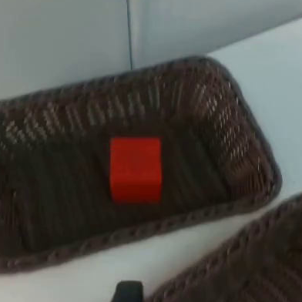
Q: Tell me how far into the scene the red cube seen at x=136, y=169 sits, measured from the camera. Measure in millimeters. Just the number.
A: 452
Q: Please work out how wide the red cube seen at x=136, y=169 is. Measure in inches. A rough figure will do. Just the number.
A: 2
